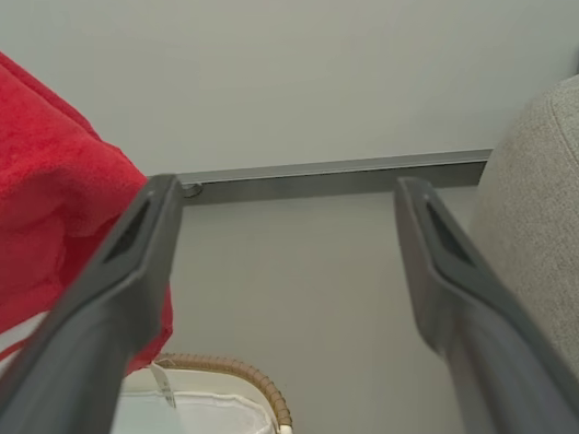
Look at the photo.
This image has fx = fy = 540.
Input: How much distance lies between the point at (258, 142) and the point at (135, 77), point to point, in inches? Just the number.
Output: 7.3
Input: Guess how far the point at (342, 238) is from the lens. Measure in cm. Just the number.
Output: 74.3
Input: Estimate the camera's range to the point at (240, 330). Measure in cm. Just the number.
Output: 66.0
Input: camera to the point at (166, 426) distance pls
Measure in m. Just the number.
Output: 0.496
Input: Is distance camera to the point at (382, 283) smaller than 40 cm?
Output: no
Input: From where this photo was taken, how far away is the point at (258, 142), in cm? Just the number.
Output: 72.9
